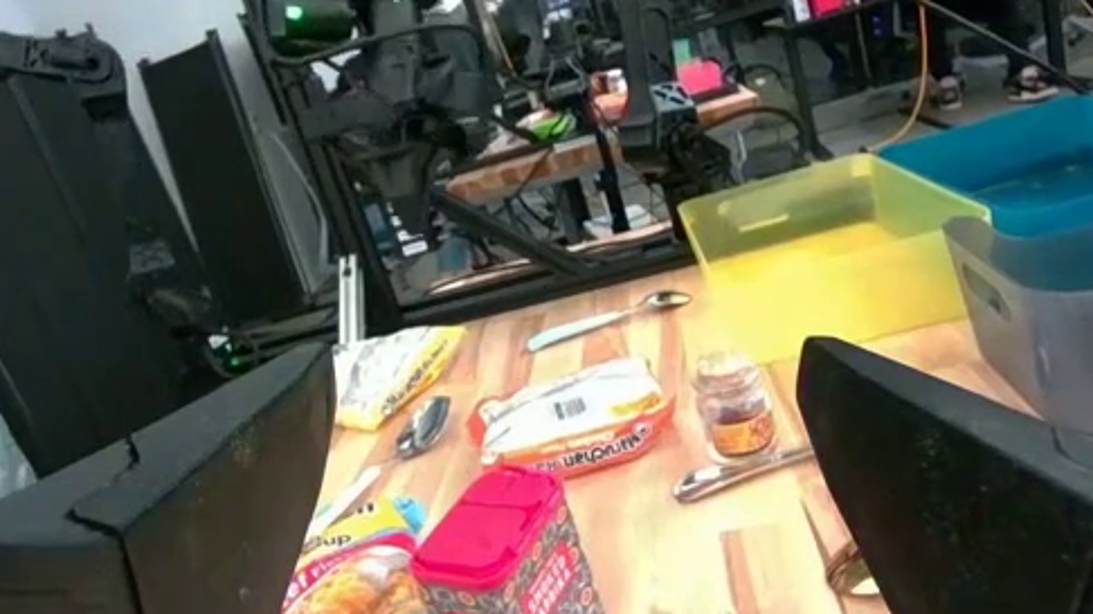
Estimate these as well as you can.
Splitting the image down the middle and listing items per half, on which half's list, left or right, does the yellow tub at pixel [817, 241] not appear? Answer in JSON.
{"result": "left"}
If you cut the picture in two and binned the half with the part of the yellow tub at pixel [817, 241], which half, right or left, did you bin? Answer in JSON.
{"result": "right"}
